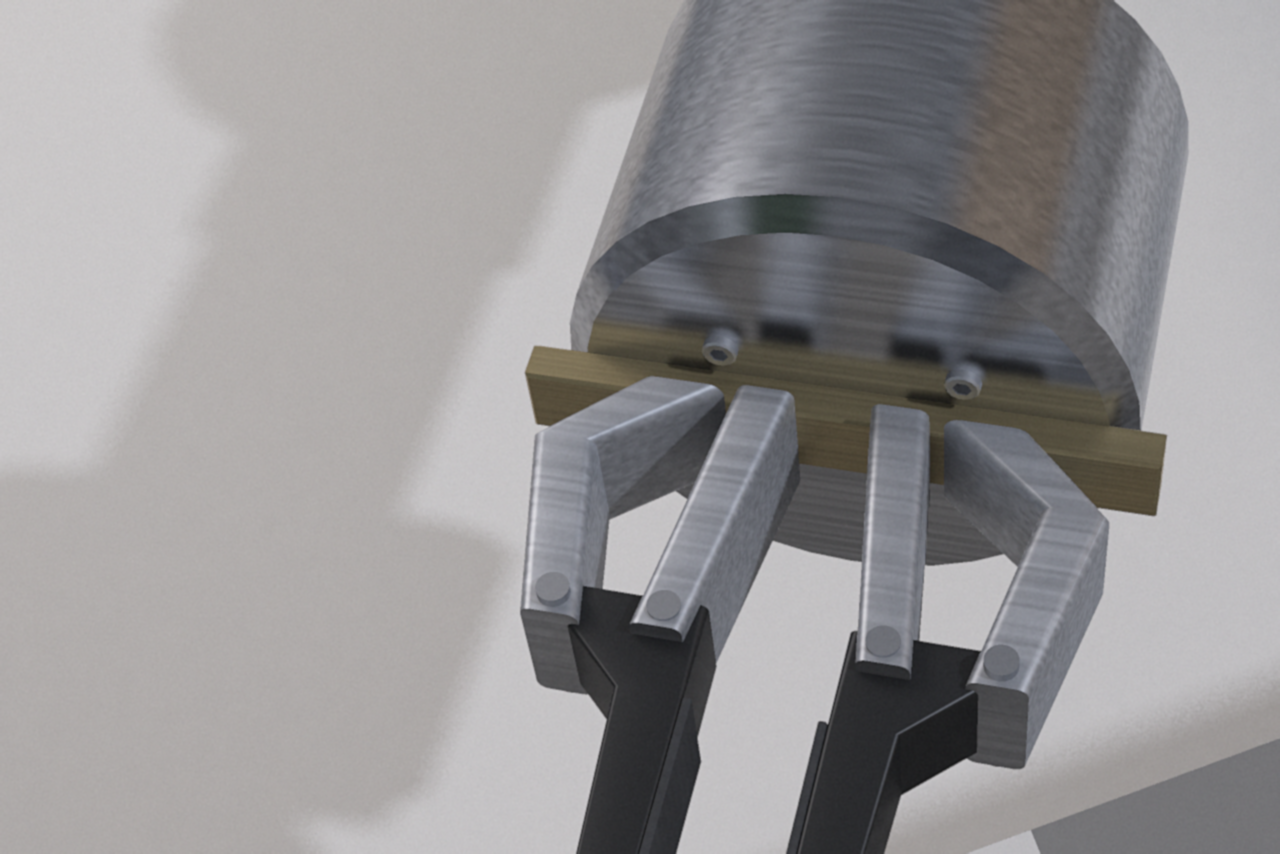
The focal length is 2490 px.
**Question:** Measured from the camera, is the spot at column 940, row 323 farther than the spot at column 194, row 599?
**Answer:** no

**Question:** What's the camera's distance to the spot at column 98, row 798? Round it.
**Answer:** 54 centimeters

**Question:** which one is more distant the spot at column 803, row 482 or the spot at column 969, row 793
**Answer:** the spot at column 969, row 793

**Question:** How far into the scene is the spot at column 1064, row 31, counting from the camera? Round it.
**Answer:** 34 centimeters

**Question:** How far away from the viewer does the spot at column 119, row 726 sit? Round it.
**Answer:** 55 centimeters

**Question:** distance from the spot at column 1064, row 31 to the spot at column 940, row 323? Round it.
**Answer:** 5 centimeters

